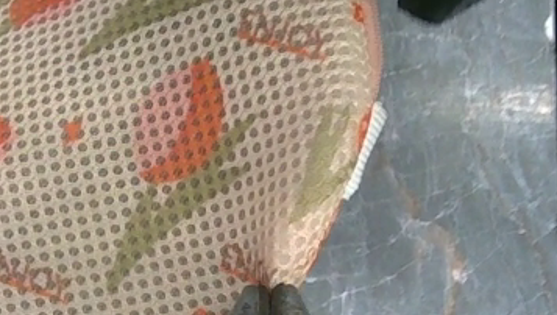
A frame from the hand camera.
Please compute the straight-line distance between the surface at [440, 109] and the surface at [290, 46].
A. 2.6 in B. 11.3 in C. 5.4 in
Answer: C
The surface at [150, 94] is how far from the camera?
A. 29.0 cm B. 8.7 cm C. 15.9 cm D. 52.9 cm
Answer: C
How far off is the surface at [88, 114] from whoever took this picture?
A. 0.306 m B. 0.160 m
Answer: B
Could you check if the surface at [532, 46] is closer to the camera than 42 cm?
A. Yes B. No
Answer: A
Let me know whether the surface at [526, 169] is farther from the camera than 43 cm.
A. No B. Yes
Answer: A
